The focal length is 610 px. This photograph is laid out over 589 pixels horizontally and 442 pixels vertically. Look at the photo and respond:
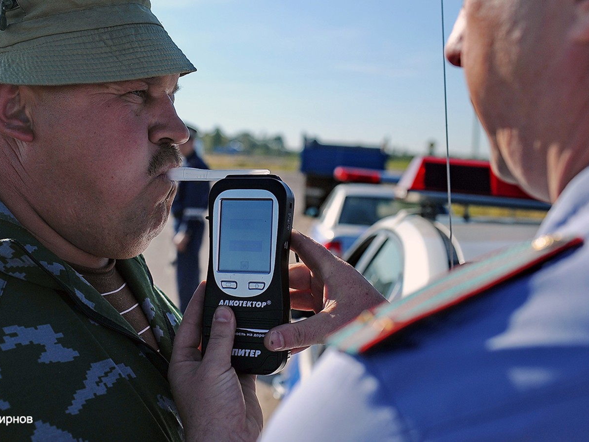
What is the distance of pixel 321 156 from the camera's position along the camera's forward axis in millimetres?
18248

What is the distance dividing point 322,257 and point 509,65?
0.91 metres

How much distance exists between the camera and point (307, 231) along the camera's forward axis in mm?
14303

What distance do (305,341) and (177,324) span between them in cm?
68

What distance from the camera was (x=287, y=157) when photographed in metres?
70.5

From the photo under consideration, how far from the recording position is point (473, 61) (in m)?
0.80

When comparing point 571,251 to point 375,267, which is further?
point 375,267

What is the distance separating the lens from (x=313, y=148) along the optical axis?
1834 centimetres

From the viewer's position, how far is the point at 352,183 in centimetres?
1086

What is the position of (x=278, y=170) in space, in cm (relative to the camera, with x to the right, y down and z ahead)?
(-124, -382, 4548)

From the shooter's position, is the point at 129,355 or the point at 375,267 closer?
the point at 129,355

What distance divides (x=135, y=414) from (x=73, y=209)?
1.89 ft

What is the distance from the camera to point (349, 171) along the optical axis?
11.7 meters

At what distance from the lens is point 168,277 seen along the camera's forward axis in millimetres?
9465

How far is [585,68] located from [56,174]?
1.33 meters

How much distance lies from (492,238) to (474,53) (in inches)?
109

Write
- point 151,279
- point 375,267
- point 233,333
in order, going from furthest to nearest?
point 375,267, point 151,279, point 233,333

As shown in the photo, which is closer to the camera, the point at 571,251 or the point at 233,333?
the point at 571,251

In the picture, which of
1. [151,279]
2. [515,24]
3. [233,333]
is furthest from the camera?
[151,279]

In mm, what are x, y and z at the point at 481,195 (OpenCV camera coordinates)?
(1190, -164, 3886)

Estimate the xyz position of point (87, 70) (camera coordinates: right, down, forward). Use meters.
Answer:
(-0.54, -0.39, 1.56)

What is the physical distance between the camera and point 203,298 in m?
1.58

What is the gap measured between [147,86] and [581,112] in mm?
1275
